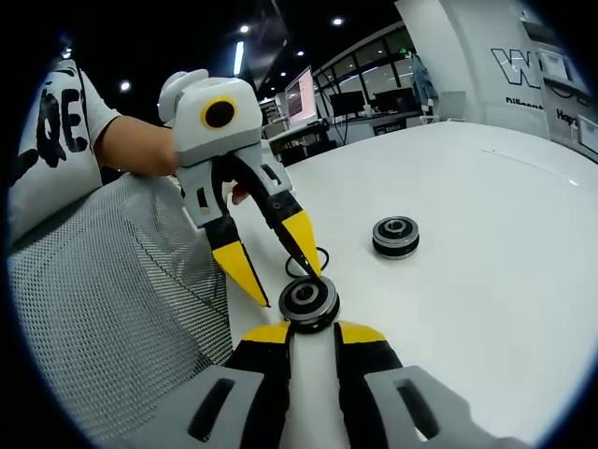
Depth-wise, which is further back, the point at (215, 202) or the point at (314, 200)?
Options: the point at (314, 200) | the point at (215, 202)
the point at (314, 200)
Based on this photo, what's the distance between the point at (314, 200) and the point at (291, 372)?
Options: 26.2 centimetres | 128.1 centimetres | 44.5 centimetres | 75.5 centimetres
26.2 centimetres
What's the depth of the point at (291, 372) in this frame?
Options: 10.2 centimetres | 5.6 centimetres
10.2 centimetres
